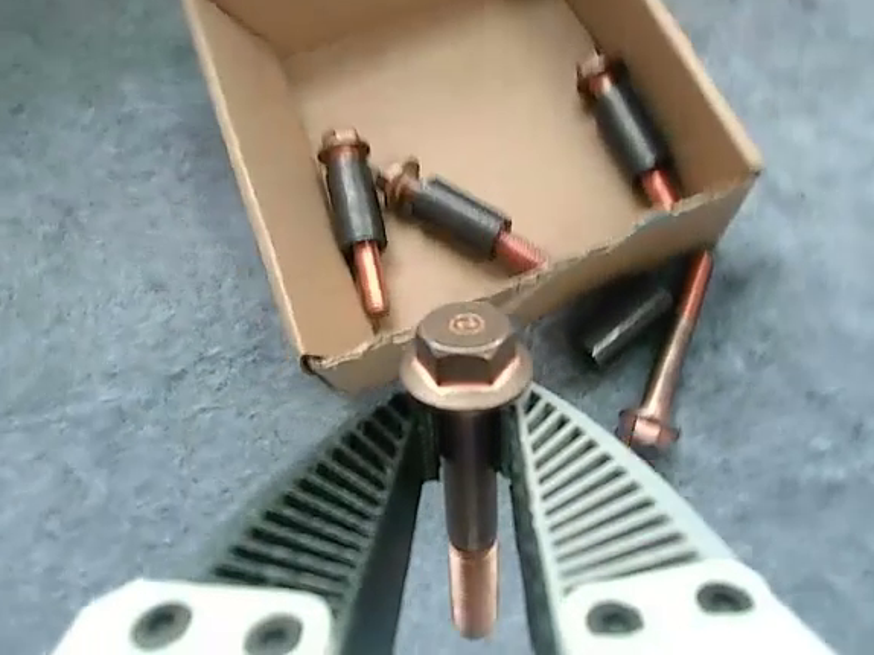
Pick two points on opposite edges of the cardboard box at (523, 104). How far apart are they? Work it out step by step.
Actual size: about 15.4 cm
Edge pixels: (244, 197), (691, 49)
Size in pixels = sqrt((691 - 244)^2 + (197 - 49)^2) = 471 px
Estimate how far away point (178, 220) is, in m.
0.283
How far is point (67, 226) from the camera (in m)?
0.286
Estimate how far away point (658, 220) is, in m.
0.211
